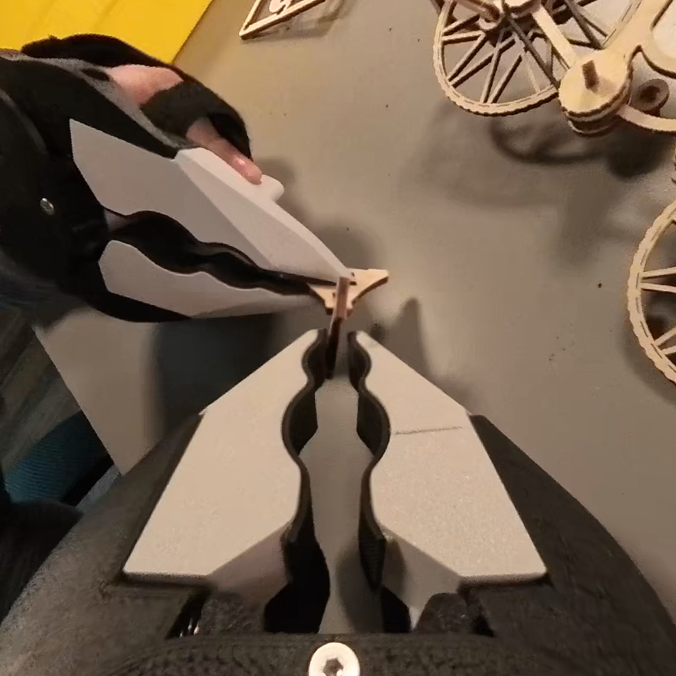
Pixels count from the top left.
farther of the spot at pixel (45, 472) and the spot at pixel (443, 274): The spot at pixel (45, 472).
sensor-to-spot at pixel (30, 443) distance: 1.586 m.
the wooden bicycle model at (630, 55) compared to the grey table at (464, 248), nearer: The wooden bicycle model.
